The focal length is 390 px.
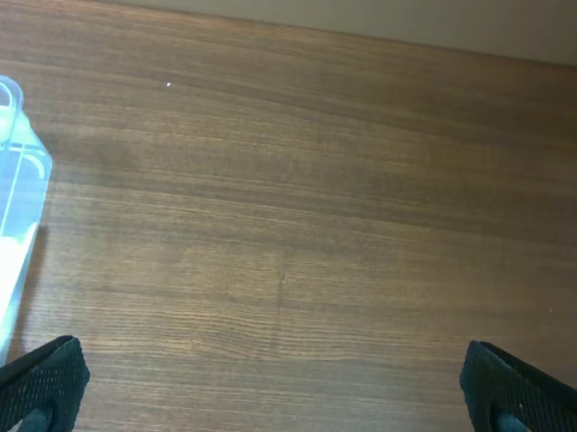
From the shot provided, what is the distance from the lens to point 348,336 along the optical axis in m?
0.37

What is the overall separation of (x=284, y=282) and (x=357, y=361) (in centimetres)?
9.9

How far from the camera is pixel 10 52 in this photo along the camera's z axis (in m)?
0.40

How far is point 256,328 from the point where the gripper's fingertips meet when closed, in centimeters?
26.9

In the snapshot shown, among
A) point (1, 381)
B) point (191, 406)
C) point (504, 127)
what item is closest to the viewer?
point (1, 381)

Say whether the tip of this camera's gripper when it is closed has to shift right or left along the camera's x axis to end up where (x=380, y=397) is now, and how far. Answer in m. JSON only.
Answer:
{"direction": "right", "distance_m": 0.087}

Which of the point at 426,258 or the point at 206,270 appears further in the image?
the point at 426,258

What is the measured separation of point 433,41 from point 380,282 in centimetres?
33.2

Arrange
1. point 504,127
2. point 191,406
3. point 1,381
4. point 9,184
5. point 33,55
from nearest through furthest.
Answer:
point 1,381, point 191,406, point 9,184, point 33,55, point 504,127

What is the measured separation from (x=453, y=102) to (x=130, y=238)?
41.1 centimetres

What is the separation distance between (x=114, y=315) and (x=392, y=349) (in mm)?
256

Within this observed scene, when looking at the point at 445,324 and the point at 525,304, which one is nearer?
the point at 445,324

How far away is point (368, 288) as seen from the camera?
0.39 m

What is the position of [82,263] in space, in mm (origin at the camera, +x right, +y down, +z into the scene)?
(-186, 43, 343)

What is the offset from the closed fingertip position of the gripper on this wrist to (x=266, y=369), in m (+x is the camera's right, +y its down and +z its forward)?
(-0.016, 0.101, 0.249)

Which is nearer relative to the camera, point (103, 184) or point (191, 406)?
point (191, 406)

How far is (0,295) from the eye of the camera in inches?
12.40

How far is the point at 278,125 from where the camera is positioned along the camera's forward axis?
0.43 metres

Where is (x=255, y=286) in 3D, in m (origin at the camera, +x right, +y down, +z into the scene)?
(-0.031, 0.066, 0.366)

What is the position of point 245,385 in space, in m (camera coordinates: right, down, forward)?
(-0.037, 0.147, 0.336)

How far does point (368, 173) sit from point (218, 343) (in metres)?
0.24

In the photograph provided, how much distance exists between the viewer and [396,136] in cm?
45.7

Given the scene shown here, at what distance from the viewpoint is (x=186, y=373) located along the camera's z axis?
1.082 feet

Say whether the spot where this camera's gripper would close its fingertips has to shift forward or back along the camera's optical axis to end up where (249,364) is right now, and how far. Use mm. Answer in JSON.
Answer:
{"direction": "forward", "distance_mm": 248}

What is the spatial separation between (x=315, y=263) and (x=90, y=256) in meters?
0.21

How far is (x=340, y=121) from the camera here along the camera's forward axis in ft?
1.47

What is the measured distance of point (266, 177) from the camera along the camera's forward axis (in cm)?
40.7
